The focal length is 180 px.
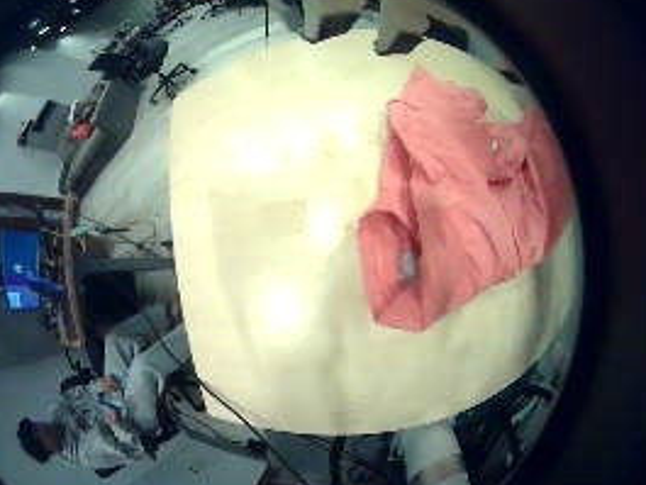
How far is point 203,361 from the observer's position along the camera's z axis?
226 mm

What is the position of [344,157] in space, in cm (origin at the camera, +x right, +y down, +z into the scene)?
(3.4, -11.4, 24.6)

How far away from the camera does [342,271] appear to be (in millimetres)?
231

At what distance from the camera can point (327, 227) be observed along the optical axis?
0.24 m

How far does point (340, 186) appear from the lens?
0.24 metres

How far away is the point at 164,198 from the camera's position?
1.14m

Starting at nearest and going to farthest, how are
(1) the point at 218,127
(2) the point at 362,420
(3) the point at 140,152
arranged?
(2) the point at 362,420 < (1) the point at 218,127 < (3) the point at 140,152

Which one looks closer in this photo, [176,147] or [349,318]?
[349,318]

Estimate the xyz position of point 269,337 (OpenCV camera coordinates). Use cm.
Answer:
(-6.9, 13.4, 22.6)

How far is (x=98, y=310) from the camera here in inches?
25.73

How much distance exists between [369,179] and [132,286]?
203.8 centimetres

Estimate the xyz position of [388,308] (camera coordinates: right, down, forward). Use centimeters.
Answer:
(6.8, 6.2, 17.8)

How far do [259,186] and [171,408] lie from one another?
1420 mm

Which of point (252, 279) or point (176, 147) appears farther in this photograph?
point (176, 147)

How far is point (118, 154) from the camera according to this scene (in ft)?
4.37

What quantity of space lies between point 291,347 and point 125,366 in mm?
1071

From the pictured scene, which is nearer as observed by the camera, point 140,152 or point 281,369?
point 281,369

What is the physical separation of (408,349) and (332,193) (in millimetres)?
223

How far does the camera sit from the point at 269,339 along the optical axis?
22.6cm

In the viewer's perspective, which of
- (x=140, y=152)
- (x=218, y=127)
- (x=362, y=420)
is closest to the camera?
(x=362, y=420)

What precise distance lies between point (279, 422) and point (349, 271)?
27.4 cm

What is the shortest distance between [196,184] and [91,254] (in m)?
2.30

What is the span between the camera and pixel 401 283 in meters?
0.21
